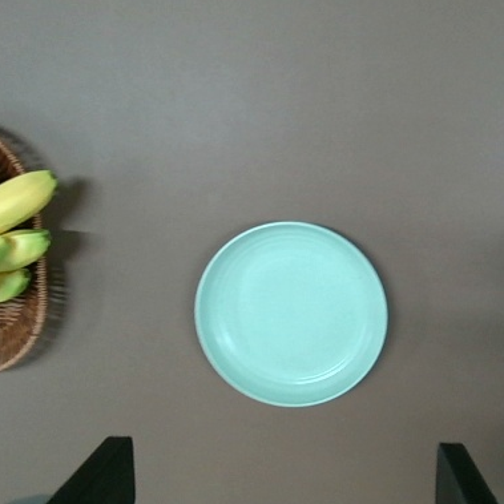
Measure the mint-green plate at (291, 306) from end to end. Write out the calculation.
Physical span ≈ 19.9 cm
Endpoints: (196, 314), (386, 314)
Span in pixels = 386 − 196 = 190 px
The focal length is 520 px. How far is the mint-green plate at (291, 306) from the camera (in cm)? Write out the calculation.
Depth = focal length × physical span / span in pixels = 520 × 19.9 / 190 = 54.5 cm
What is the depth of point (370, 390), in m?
0.57
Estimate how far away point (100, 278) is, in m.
0.57
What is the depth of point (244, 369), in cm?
56.4
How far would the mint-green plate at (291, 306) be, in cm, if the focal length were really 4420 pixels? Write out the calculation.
Depth = focal length × physical span / span in pixels = 4420 × 19.9 / 190 = 462.9 cm
